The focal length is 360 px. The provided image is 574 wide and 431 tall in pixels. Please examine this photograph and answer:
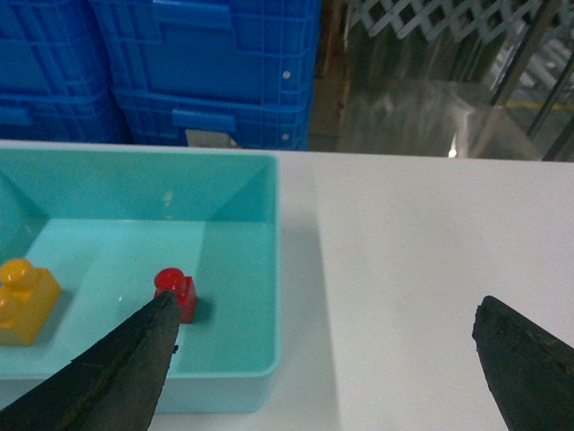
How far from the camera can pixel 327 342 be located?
34.6cm

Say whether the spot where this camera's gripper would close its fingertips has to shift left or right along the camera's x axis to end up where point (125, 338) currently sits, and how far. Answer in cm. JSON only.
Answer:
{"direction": "left", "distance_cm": 4.4}

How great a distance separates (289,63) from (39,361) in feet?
1.51

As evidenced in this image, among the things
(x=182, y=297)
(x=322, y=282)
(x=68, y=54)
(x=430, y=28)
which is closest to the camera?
(x=182, y=297)

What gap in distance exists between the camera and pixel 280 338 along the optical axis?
23.7 cm

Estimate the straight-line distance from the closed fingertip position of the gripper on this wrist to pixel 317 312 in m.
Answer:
0.28

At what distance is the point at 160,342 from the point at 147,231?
367mm

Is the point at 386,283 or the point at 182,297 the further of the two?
the point at 386,283

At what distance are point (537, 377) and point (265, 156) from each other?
1.086ft

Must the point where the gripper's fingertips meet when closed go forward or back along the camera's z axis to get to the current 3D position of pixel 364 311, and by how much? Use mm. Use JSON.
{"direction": "forward", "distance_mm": 272}

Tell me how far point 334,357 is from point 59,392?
30.0cm

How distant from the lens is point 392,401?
1.026 ft

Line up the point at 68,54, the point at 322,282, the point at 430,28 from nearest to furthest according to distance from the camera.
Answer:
the point at 322,282 → the point at 68,54 → the point at 430,28

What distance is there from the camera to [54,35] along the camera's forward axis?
48.4cm

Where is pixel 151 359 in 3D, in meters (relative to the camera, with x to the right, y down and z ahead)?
(-0.032, 0.031, 0.083)

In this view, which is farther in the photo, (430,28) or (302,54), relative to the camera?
(430,28)

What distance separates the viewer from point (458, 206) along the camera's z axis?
1.657 feet

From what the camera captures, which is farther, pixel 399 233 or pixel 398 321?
pixel 399 233

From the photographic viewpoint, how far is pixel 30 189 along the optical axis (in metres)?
0.40

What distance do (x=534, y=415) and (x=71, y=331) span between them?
1.195 ft

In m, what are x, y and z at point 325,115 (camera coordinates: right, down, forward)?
(0.097, -0.309, 1.019)

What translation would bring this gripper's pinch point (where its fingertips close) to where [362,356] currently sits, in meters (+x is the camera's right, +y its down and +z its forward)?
(0.059, 0.102, 0.238)

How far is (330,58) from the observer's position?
100.4cm

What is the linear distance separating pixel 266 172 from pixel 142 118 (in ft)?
1.09

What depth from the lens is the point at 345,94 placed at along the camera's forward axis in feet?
3.21

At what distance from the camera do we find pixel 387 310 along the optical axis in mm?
376

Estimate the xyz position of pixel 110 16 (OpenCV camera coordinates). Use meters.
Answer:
(-0.247, -0.286, 0.493)
